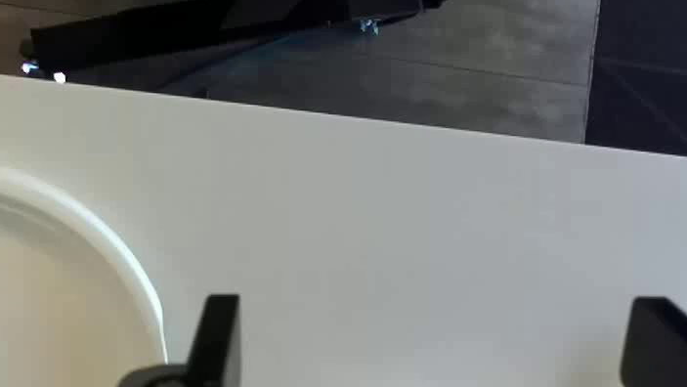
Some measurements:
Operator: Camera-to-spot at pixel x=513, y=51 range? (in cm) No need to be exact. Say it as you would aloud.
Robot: one hundred fifty-eight centimetres
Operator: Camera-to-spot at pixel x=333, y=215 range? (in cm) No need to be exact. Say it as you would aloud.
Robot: forty-one centimetres
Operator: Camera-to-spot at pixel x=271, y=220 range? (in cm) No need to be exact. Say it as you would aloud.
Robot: forty centimetres
